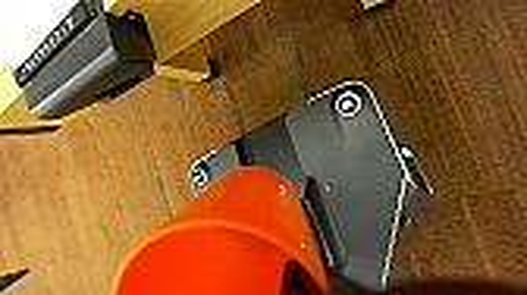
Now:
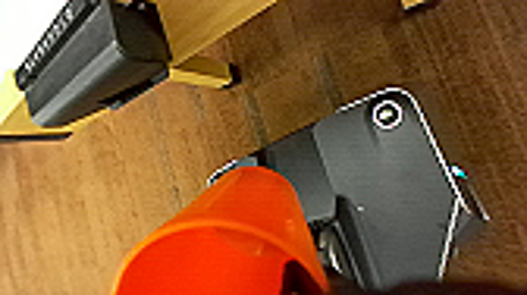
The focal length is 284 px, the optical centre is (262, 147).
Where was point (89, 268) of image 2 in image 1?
[73, 262]
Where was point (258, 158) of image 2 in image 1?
[236, 146]
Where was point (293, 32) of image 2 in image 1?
[267, 28]
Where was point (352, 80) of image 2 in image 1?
[322, 72]
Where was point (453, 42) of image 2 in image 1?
[408, 38]
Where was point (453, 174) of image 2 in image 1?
[402, 154]
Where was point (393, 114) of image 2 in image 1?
[353, 104]
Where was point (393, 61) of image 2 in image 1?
[357, 55]
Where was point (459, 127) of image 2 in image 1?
[413, 114]
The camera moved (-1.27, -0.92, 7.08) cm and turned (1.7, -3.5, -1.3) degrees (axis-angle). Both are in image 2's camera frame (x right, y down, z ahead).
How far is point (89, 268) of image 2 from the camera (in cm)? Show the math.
Match in image 1: (73, 262)
Lens distortion: small
Without the rotation = (73, 262) rotated by (-1.7, 3.5, 1.3) degrees = (92, 263)
Shift in y = 263 - 268 = -5 px, too small to triangulate
Estimated depth ≈ 217.7 cm
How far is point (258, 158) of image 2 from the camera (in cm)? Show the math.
Match in image 1: (236, 146)
Lens distortion: small
Without the rotation = (236, 146) rotated by (-1.7, 3.5, 1.3) degrees = (253, 154)
Shift in x = 253 - 258 = -5 px, too small to triangulate
Estimated depth ≈ 84.4 cm
